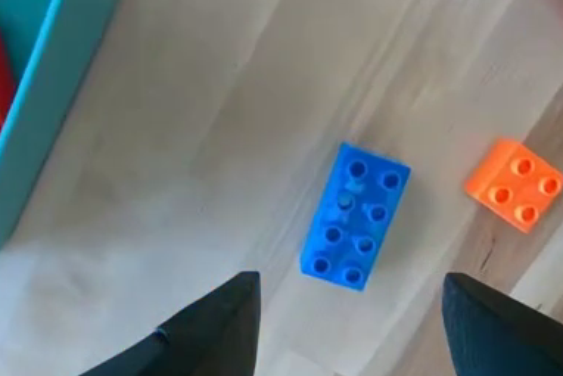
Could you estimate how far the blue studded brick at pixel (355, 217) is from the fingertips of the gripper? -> Looks like 11.2 centimeters.
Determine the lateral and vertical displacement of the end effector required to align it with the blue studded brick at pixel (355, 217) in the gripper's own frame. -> Move 0.7 centimeters to the right and 2.1 centimeters down.
